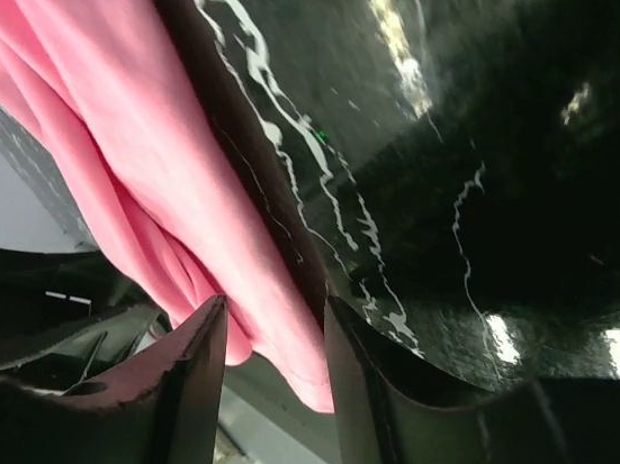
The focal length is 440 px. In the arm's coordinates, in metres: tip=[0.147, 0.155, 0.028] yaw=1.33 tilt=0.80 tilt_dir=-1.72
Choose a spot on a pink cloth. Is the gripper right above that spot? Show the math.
Pink cloth: at (71, 49)
Going straight down, the gripper lands at: (313, 270)
Error right in the picture ≈ -0.086 m
Error up in the picture ≈ 0.059 m
Picture right, in the arm's axes = (cos(yaw), sin(yaw)) = (cos(1.33), sin(1.33)) = (0.238, 0.971)
Picture up, in the arm's axes = (-sin(yaw), cos(yaw)) = (-0.971, 0.238)
Move = error right * picture right + error up * picture up = -0.086 * (0.238, 0.971) + 0.059 * (-0.971, 0.238) = (-0.078, -0.069) m
New position = tip + move = (0.147, 0.155) + (-0.078, -0.069) = (0.069, 0.086) m
Distance to move = sqrt((-0.078)^2 + (-0.069)^2) = 0.104 m
Lined up (within 0.02 m)? 0.104 >= 0.02, so no
